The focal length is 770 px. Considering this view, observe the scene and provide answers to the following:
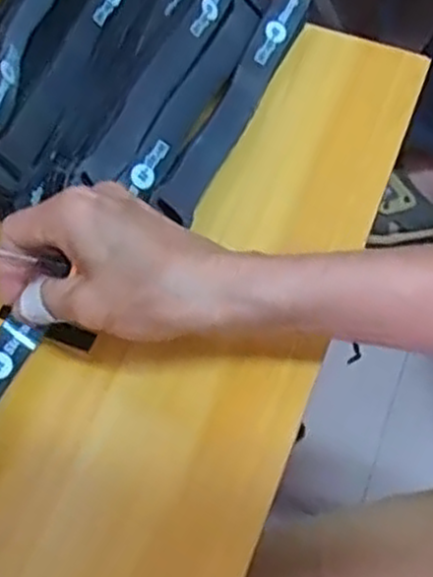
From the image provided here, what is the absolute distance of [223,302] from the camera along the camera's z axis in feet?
1.059

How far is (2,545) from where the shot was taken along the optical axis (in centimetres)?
41.1

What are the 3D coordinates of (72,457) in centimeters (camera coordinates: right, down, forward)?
(-7.8, 9.2, 43.0)

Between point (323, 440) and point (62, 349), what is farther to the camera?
point (323, 440)

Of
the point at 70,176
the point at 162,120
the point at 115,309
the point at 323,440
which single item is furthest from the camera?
the point at 323,440

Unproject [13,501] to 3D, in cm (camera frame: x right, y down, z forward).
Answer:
(-10.8, 11.3, 42.0)

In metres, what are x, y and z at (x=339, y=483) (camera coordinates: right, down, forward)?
(0.132, 0.210, 0.836)

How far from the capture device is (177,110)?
1.400 ft

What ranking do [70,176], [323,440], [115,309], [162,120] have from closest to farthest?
[115,309] < [70,176] < [162,120] < [323,440]

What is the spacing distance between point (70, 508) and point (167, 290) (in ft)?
0.518

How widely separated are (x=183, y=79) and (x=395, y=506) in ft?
0.946

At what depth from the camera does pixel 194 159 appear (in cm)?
42.2

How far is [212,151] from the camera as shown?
1.404 feet

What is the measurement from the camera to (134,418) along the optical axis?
43.0 centimetres

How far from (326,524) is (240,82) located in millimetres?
274

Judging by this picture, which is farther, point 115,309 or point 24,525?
point 24,525

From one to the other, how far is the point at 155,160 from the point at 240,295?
0.124 meters

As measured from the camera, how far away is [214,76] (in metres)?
0.445

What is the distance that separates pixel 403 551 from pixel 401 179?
1.871ft

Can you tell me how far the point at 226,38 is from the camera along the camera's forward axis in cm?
45.6

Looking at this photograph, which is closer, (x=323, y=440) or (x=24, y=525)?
(x=24, y=525)

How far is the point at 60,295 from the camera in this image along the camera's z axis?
1.179 ft

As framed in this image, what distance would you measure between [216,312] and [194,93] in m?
0.165
